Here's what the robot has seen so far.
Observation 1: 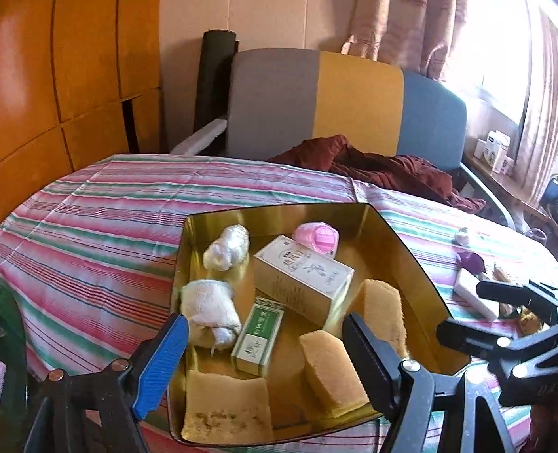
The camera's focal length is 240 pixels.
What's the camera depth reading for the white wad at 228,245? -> 29.1 cm
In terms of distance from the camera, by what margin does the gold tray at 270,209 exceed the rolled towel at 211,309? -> 13.4 cm
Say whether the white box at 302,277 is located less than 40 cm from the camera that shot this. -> yes
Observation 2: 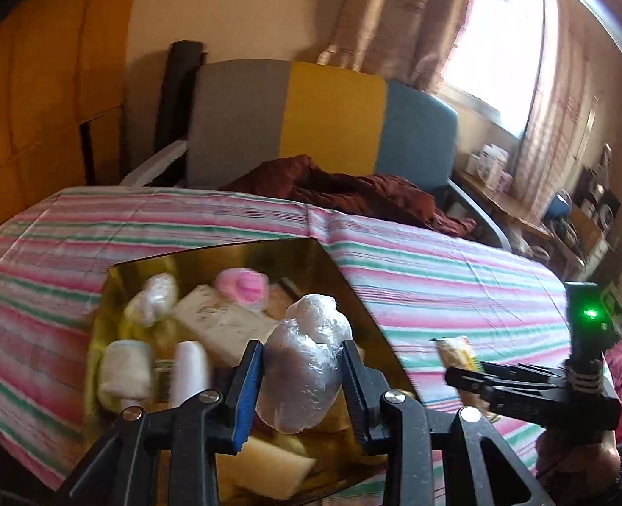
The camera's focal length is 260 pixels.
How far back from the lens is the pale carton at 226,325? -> 21.6 cm
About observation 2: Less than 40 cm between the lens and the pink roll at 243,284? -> yes
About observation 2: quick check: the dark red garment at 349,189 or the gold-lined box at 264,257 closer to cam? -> the gold-lined box
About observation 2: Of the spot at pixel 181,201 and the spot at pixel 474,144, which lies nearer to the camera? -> the spot at pixel 181,201
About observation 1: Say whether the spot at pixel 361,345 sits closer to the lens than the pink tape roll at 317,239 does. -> yes
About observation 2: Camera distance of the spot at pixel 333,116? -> 90.7 cm
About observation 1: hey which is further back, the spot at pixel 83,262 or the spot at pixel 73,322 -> the spot at pixel 83,262
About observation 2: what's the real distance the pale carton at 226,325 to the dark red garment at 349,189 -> 52.1 cm
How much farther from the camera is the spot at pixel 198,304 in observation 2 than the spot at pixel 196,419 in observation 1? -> 10.1 cm
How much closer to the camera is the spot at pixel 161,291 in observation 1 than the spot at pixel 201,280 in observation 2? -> 4.8 cm
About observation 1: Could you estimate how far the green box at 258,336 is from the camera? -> 19.7 cm
